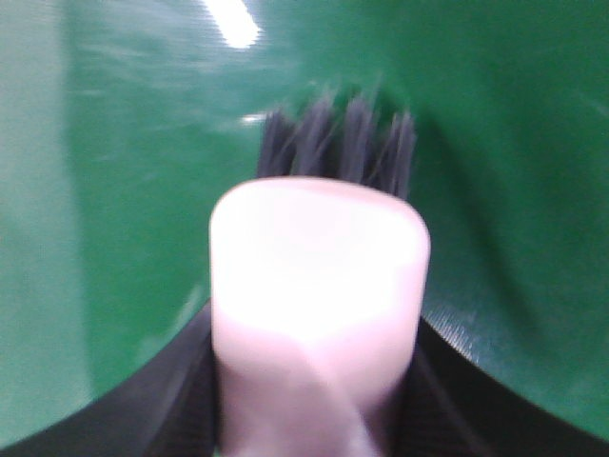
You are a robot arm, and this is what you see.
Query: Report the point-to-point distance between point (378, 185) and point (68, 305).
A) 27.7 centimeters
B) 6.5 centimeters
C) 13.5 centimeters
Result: C
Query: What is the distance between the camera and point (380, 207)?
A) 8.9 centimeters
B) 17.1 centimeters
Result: A
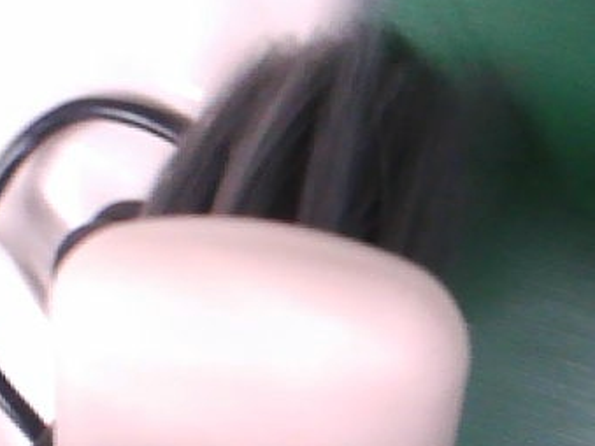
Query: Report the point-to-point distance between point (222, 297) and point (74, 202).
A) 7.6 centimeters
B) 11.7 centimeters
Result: B
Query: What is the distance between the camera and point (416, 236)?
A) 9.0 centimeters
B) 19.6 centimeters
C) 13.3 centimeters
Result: C
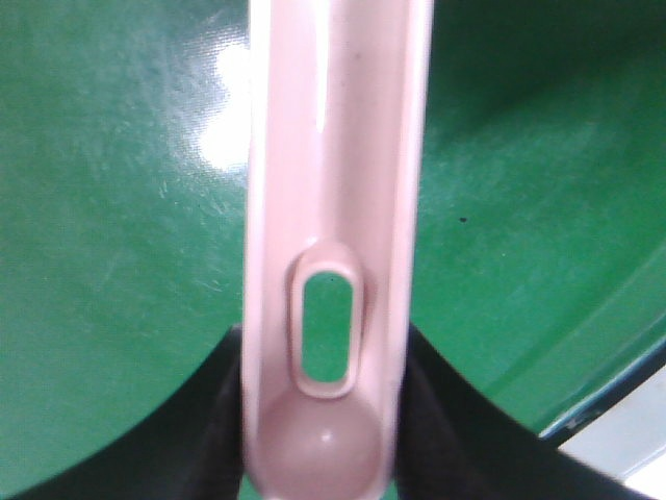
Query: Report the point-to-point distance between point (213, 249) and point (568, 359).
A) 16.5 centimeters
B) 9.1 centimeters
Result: A
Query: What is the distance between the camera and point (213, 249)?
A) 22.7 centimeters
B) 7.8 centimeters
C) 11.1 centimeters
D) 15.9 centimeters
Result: A
